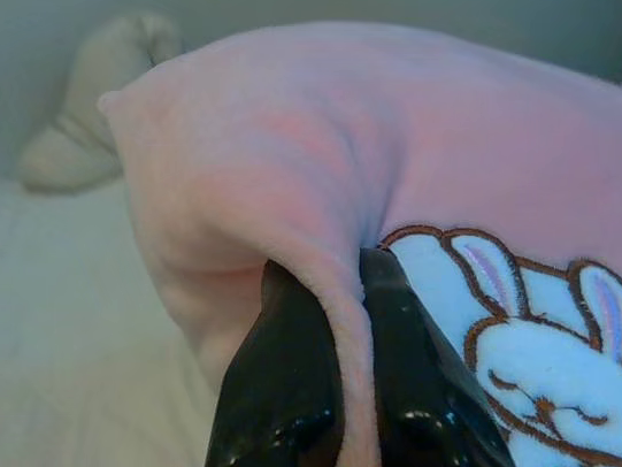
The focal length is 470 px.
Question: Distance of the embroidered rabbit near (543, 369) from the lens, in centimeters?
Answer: 10.5 centimeters

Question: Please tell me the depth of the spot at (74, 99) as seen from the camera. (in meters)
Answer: 0.865 meters

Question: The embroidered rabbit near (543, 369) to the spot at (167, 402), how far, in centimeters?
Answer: 37.2 centimeters

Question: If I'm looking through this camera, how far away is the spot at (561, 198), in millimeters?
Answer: 125 millimeters

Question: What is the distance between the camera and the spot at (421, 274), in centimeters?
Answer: 10.5 centimeters

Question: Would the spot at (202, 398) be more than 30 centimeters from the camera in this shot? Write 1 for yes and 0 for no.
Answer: 1

